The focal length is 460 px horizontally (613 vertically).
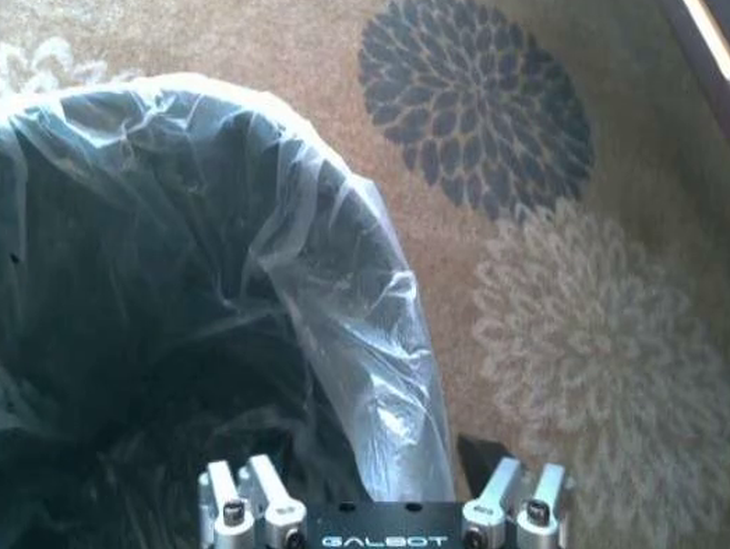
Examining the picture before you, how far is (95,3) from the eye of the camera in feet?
1.94

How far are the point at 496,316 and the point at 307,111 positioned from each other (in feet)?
1.01

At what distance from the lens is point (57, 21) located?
56.4 centimetres

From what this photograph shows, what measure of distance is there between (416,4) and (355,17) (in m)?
0.12

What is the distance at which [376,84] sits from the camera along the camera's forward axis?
653 millimetres

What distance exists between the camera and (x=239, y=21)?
64.2cm

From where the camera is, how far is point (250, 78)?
0.60 m

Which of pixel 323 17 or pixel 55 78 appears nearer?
pixel 55 78

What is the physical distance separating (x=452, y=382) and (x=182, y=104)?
0.37 meters

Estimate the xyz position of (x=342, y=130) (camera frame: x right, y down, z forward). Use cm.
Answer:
(-3.0, -14.0, 59.8)

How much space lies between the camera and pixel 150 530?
32.7 cm

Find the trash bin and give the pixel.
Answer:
(356, 310)

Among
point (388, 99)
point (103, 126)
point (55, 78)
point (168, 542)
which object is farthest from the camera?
point (388, 99)

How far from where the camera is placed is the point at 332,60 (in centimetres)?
65.1

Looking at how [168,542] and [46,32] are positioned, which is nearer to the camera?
[168,542]

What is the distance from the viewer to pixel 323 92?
62.0 centimetres

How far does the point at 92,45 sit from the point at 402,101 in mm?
405

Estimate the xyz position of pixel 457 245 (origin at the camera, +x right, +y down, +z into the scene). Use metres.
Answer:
(0.113, -0.026, 0.569)
